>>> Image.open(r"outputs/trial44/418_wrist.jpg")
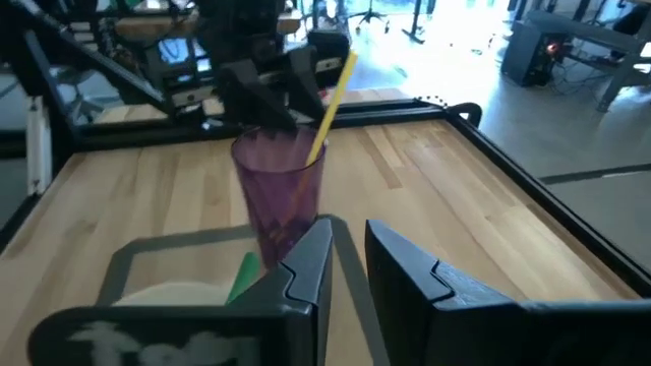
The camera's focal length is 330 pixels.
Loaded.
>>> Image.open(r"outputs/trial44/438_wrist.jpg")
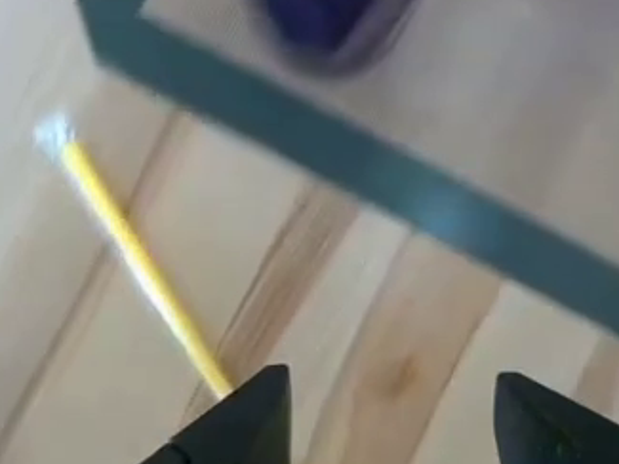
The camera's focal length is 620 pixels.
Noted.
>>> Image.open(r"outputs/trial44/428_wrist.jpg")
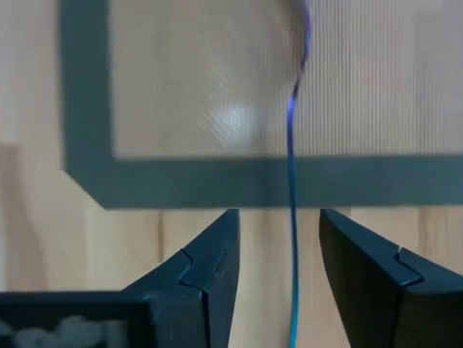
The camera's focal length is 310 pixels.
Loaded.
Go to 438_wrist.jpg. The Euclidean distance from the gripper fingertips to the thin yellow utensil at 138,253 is 6.0 inches.
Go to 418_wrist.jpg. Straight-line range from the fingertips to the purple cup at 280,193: 7.6 inches.
